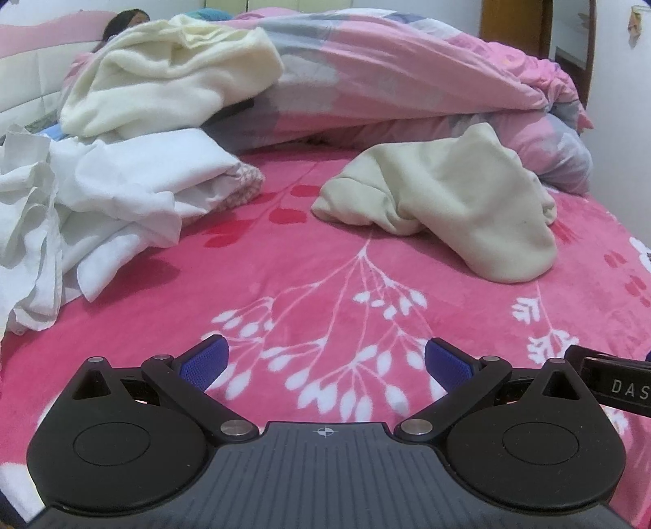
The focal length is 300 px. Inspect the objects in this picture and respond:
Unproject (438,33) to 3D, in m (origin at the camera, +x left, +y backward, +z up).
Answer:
(-0.217, -0.429, 0.459)

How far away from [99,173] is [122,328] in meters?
0.136

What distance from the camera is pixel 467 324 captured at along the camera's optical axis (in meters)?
0.227

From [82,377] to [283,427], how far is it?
2.66 inches

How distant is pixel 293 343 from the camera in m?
0.201

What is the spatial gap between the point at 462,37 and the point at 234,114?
48.1 centimetres

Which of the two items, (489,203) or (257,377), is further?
(489,203)

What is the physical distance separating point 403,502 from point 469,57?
2.040 ft

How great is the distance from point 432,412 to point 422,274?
0.226 metres

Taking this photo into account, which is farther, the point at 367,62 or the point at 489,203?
the point at 367,62

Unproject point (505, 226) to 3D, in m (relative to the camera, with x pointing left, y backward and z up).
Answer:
(-0.184, -0.274, 0.046)

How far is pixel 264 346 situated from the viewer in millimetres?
194

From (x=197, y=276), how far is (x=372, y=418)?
0.182 metres

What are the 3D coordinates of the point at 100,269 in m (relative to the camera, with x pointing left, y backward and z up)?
(0.176, -0.189, 0.000)

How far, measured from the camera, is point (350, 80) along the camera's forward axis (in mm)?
436

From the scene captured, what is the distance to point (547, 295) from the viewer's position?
259 millimetres

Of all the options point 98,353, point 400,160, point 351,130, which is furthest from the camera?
point 351,130

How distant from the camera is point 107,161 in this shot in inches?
8.33

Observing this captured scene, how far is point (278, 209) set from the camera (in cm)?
36.7

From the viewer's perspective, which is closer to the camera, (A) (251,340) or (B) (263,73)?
(A) (251,340)

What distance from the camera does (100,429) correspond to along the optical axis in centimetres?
4.8

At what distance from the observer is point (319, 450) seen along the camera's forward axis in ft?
0.177

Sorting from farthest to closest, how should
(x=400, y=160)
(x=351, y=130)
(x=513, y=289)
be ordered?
1. (x=351, y=130)
2. (x=400, y=160)
3. (x=513, y=289)
